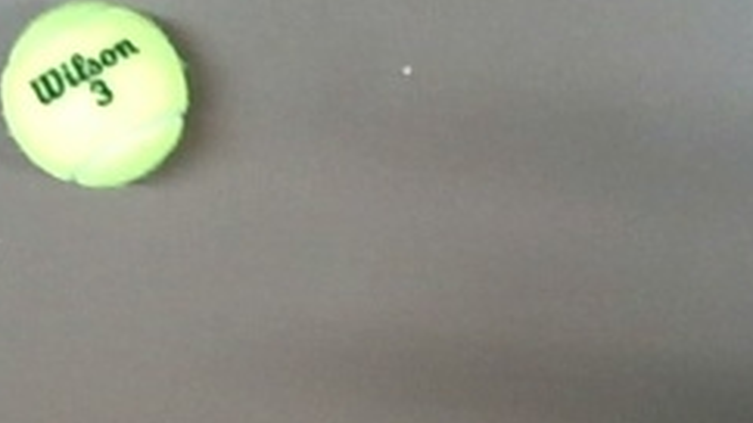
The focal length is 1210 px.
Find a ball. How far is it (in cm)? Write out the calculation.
Pixel: (91, 88)
Endpoints: (1, 93), (185, 93)
Apparent span = 185 - 1 = 184 px
Actual span ≈ 6.7 cm
Depth = focal length × actual span / apparent span = 1210 × 6.7 / 184 = 44.1 cm
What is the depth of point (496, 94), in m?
0.496
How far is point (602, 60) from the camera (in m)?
0.493
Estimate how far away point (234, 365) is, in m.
0.525
